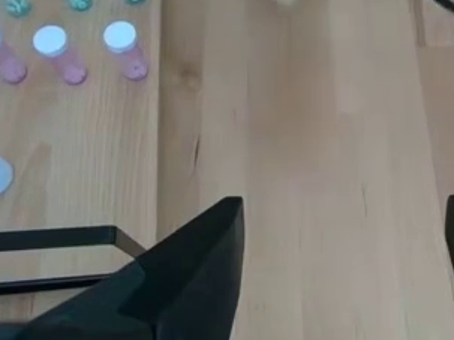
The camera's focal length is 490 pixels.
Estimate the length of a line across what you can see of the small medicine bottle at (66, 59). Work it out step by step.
Physical size ≈ 6.3 cm
Edges: (39, 28), (84, 79)
Size in pixels = √((84 - 39)² + (79 - 28)²) = 68 px
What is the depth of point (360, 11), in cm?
56.5
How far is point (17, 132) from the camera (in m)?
0.430
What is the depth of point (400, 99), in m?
0.525
